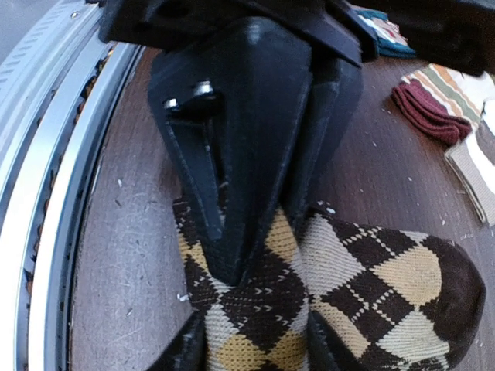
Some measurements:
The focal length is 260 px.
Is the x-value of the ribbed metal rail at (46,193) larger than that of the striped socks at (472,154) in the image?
no
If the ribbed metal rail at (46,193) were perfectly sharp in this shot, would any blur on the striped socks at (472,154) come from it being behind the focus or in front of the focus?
behind the focus
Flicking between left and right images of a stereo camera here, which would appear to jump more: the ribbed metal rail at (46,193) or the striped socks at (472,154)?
the ribbed metal rail
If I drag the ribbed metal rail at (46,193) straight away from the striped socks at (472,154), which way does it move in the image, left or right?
left
